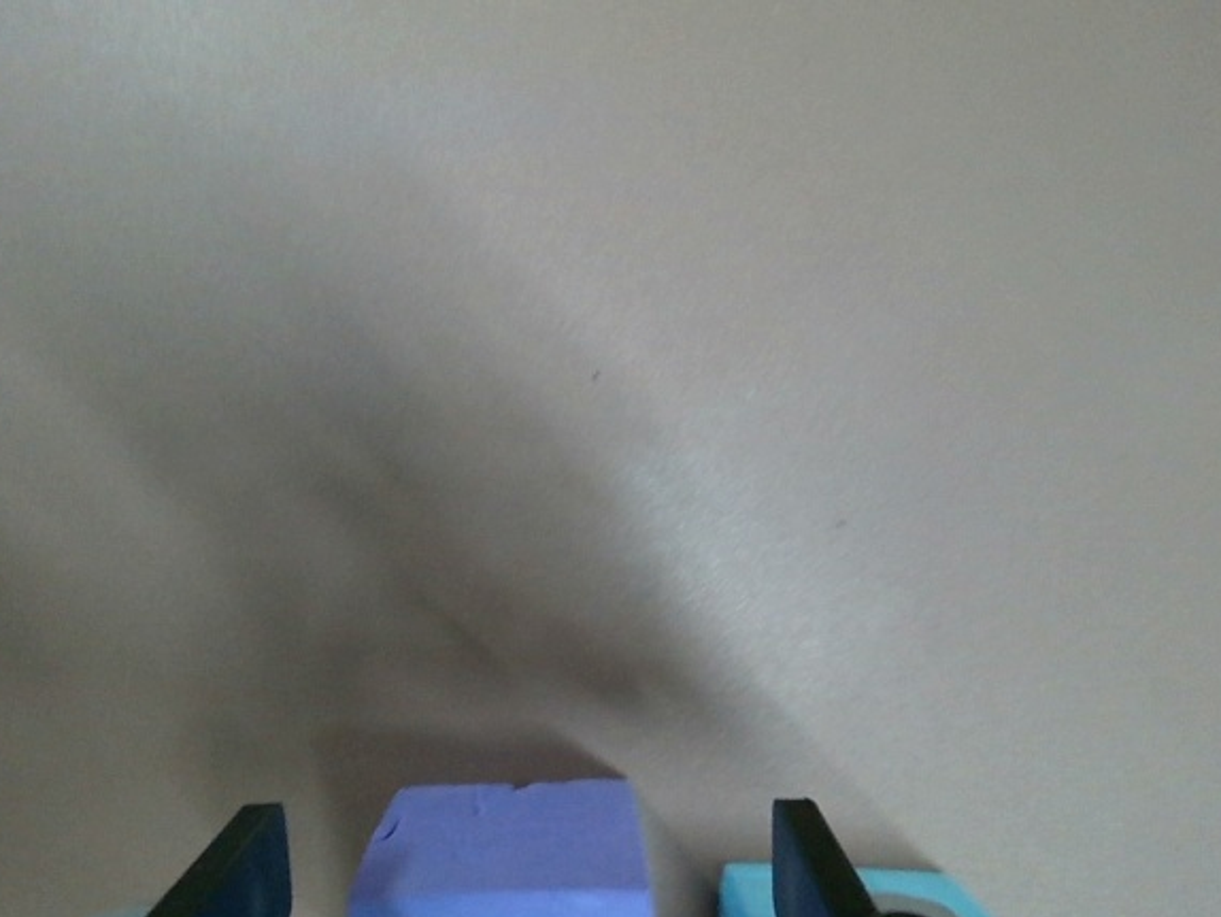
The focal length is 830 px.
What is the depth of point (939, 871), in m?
0.21
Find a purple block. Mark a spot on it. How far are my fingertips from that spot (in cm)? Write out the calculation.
Where the fingertips would meet: at (531, 813), depth ≈ 16.4 cm
Purple block: at (503, 898), depth ≈ 15.3 cm
Ahead = object depth − fingertip depth = 15.3 − 16.4 = -1.1 cm
Right of the fingertips ≈ -0.5 cm
Down from the fingertips ≈ 1.2 cm
Total distance = √(ahead² + right² + down²) = √((-1.1)² + (-0.5)² + 1.2²) = 1.7 cm
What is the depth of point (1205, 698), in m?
0.21
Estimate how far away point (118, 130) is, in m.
0.20
